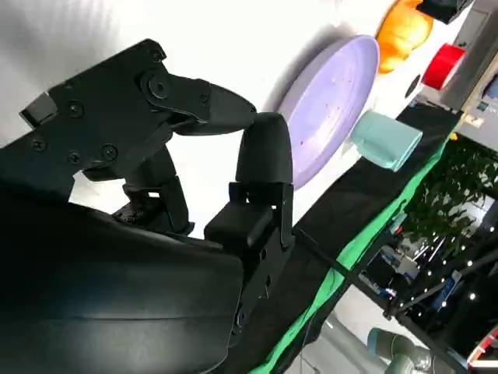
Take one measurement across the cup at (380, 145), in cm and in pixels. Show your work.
Real size ≈ 8.2 cm
Endpoints: (372, 163), (394, 119)
Apparent size = √((394 - 372)² + (163 - 119)²) = 49 px
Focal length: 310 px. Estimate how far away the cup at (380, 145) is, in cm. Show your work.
Depth = focal length · real size / apparent size = 310 · 8.2 / 49 = 51.9 cm
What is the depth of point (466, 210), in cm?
415.5
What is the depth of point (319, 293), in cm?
91.9
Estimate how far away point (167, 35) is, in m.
0.165
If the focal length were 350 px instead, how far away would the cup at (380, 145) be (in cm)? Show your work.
Depth = focal length · real size / apparent size = 350 · 8.2 / 49 = 58.6 cm
